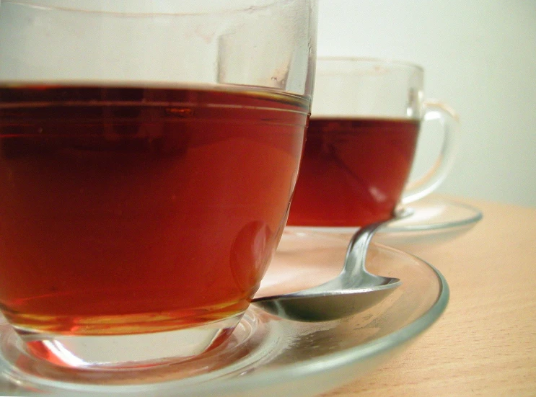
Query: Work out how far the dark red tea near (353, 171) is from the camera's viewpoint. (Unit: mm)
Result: 347 millimeters
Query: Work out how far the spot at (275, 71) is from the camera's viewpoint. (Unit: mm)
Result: 224 millimeters
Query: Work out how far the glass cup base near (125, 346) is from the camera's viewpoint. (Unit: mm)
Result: 212 millimeters
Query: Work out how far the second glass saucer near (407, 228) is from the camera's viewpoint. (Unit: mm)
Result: 320 millimeters
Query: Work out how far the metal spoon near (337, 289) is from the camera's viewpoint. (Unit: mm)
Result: 251 millimeters
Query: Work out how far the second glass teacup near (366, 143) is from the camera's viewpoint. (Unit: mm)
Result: 347 millimeters
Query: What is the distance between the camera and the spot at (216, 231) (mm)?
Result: 218 millimeters
